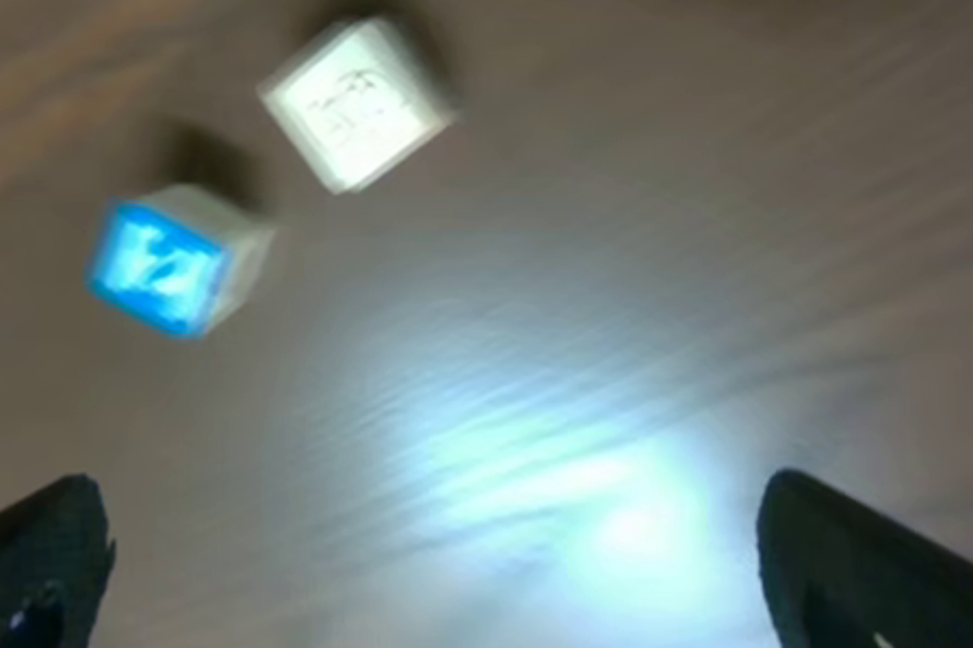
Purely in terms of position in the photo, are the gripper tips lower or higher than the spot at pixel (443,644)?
higher

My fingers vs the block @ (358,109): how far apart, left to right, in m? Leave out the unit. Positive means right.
-0.016

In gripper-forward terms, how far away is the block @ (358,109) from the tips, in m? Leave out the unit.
0.096

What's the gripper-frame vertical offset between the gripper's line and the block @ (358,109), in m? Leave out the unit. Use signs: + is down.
-0.036

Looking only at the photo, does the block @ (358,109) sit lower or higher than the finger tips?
higher

